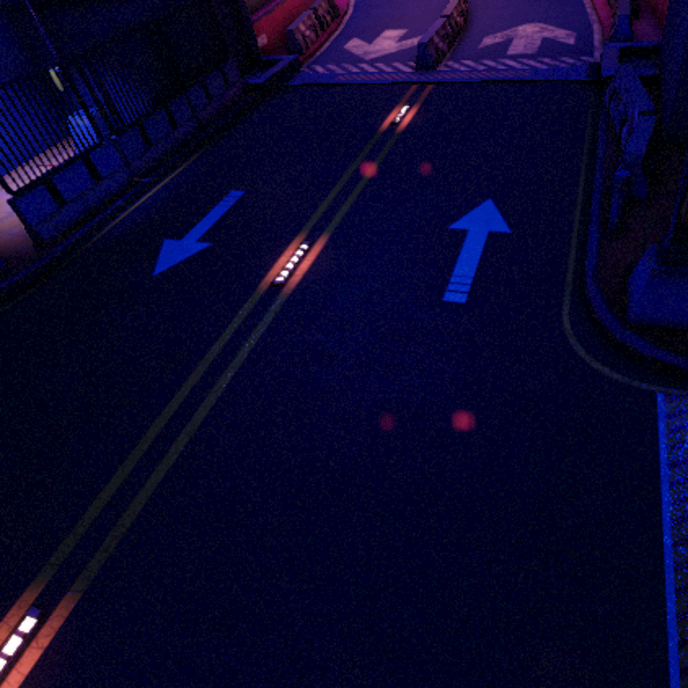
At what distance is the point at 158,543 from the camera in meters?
6.30

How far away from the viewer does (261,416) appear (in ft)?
23.5

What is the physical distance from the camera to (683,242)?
5.72 metres

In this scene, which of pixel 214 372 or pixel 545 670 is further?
pixel 214 372

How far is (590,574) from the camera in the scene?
195 inches

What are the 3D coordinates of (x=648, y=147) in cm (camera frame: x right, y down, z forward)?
(515, -333, 793)

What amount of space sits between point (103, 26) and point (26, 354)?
28.1 ft

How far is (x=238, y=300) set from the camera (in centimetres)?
894

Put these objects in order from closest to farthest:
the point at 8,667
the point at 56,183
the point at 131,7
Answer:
the point at 8,667
the point at 56,183
the point at 131,7

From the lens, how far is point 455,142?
11.3 metres

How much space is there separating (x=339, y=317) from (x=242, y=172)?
6.02 meters

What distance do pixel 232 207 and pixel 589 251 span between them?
7273 millimetres

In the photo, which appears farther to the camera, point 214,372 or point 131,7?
point 131,7

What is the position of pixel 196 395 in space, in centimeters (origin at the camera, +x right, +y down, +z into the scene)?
(-199, 65, 768)

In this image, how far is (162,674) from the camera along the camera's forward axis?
5.41 meters

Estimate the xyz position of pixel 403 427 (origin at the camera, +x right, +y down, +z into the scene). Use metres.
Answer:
(0.76, 0.99, 6.53)

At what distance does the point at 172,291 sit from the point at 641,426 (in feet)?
25.1

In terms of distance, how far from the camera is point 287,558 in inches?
229

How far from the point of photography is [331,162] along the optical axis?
38.7ft

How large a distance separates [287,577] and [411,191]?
288 inches

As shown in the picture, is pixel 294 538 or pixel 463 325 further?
pixel 463 325

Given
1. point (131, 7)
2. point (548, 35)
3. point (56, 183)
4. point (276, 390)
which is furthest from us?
point (548, 35)

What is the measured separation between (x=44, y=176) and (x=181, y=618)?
30.0ft
